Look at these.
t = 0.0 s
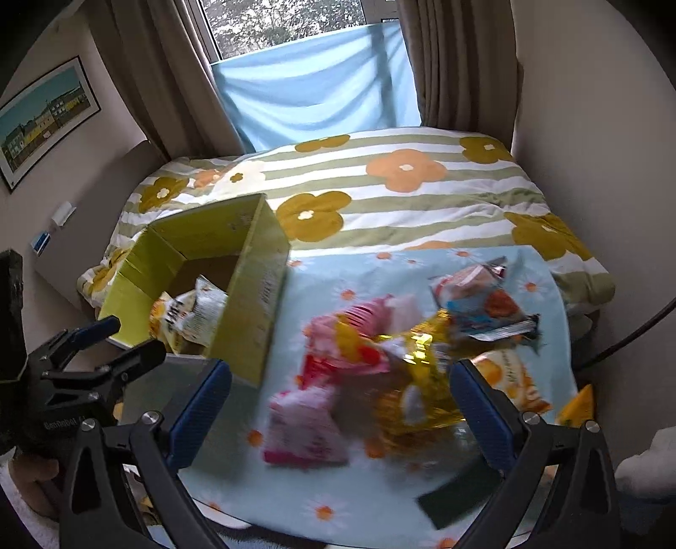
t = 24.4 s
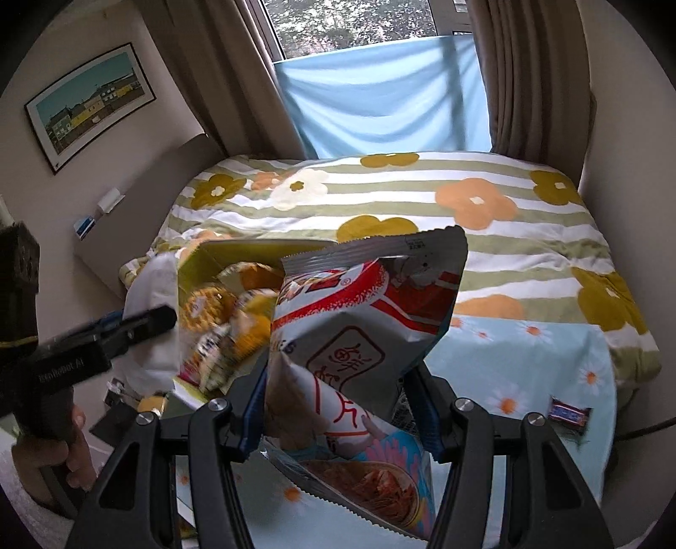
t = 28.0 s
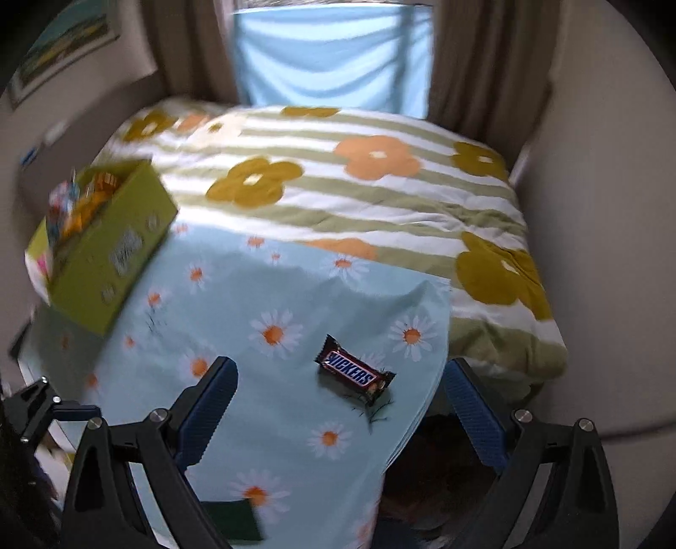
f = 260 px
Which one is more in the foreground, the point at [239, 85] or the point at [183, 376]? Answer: the point at [183, 376]
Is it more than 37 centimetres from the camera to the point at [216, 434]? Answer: no
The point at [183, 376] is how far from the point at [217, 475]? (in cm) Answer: 11.8 centimetres
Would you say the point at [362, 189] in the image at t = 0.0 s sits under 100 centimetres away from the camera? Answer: yes
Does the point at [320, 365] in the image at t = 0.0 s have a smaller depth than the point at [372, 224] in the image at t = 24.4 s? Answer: yes
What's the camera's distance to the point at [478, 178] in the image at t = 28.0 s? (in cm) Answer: 71.2 centimetres
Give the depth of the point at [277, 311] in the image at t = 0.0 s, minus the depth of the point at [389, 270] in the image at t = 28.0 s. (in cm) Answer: 5.9 centimetres
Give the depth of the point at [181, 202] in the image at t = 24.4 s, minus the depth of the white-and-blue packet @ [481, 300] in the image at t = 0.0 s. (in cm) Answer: 88.3 centimetres
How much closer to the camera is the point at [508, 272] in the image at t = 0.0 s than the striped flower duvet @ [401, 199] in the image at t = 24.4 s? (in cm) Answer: 51.9 centimetres
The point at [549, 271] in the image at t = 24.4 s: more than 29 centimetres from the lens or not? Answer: yes
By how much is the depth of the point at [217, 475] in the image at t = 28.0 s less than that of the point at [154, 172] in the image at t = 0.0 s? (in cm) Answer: 93.8 centimetres
